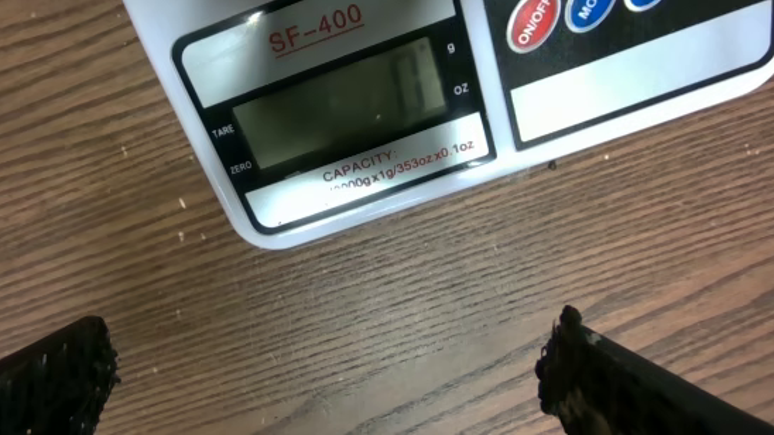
For alignment with the scale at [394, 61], is a left correction of the hand required? Return a boolean.
=> false
Is the gripper going to be short of the scale even after moving 20 millimetres in the direction it points? Return a boolean.
=> true
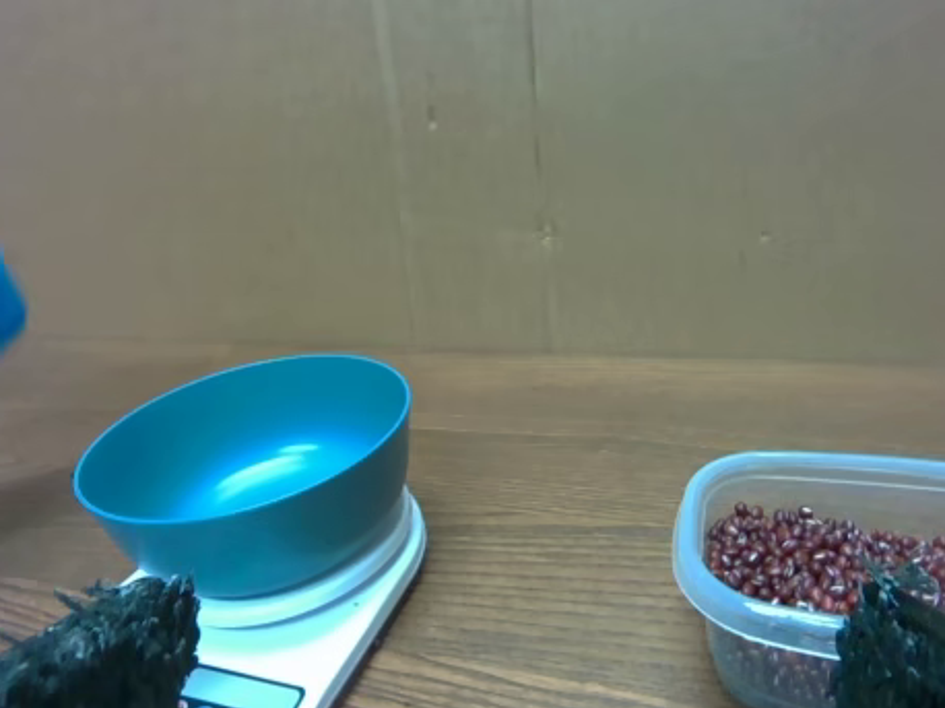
For alignment with the white scale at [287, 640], is a left correction of the hand required? Return a boolean.
=> true
Is the gripper going to be short of the blue bowl at [240, 481] even after moving 600 millimetres in the direction it points? Return a boolean.
=> false
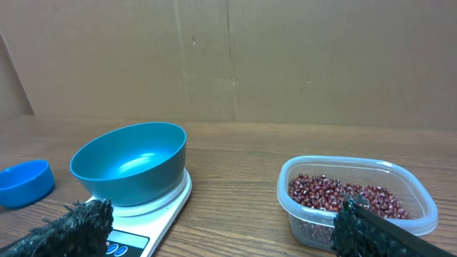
For alignment with the white scale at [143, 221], is a left correction of the hand required? Return a boolean.
=> true
Is the gripper going to be short of the blue bowl at [127, 166] even after moving 100 millimetres in the direction it points? Return a boolean.
=> true
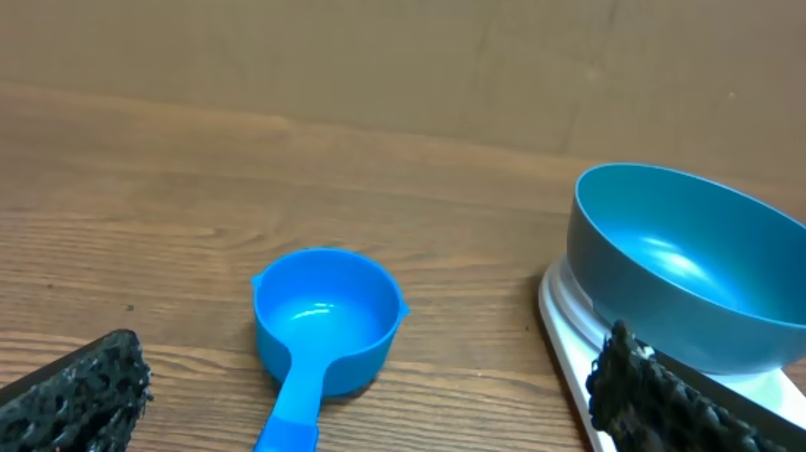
For alignment with the white scale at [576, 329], is a left correction of the hand required? Return a boolean.
=> false
Is the gripper going to be short of the white scale even after moving 370 millimetres in the direction it points? Return a boolean.
=> false
